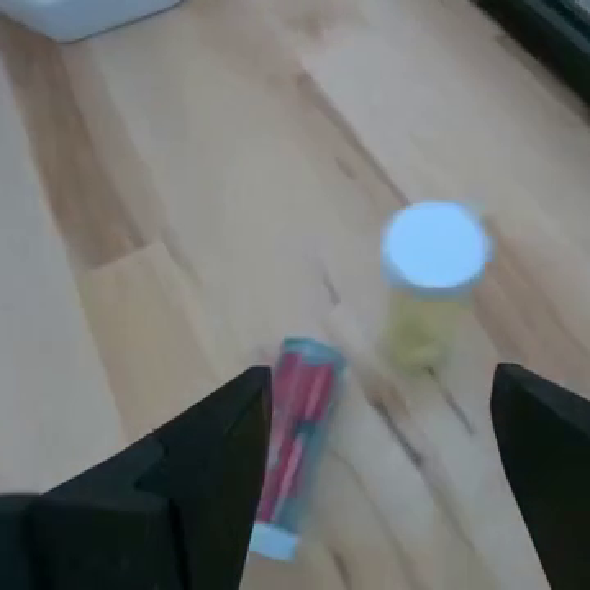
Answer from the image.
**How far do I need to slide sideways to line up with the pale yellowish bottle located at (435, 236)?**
Looks like 1.5 centimetres to the right.

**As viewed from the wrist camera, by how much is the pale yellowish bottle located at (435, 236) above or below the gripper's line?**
Around 2.4 centimetres up, I think.

